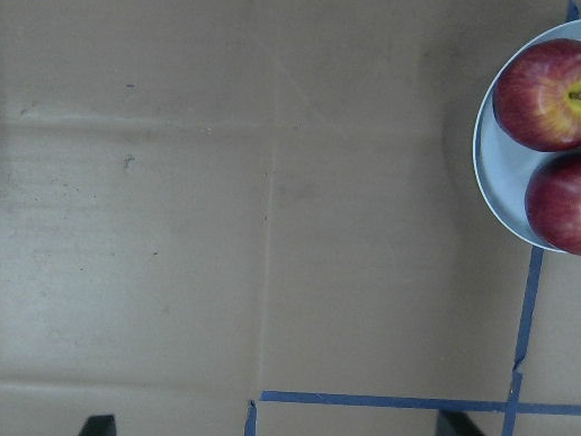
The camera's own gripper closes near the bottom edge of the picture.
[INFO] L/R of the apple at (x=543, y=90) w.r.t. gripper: Right
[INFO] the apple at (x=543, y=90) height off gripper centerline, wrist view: Up 13.7 cm
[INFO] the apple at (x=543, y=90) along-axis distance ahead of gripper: 21.2 cm
